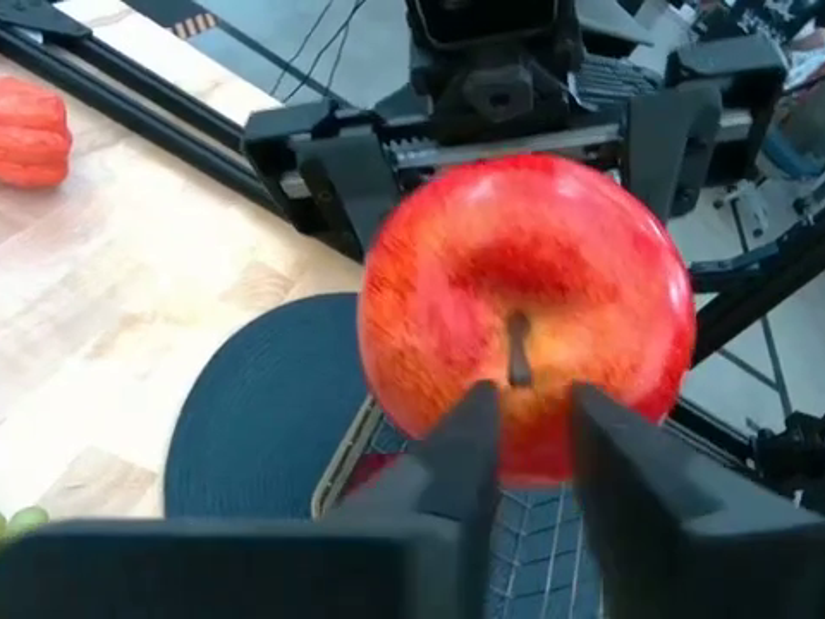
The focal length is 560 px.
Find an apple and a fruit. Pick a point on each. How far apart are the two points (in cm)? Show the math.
Apple: pixel (528, 293), depth ≈ 11.1 cm
Fruit: pixel (19, 112), depth ≈ 39.8 cm
Gap in the image plane ≈ 37.0 cm
Depth gap = 39.8 - 11.1 = 28.7 cm
Total distance = √(gap in the image plane² + depth gap²) = √(37.0² + 28.7²) = 46.8 cm
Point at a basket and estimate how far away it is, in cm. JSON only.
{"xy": [542, 575], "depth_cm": 46.7}
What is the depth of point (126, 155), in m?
0.511
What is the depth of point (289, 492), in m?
0.402
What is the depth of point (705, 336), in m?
0.569
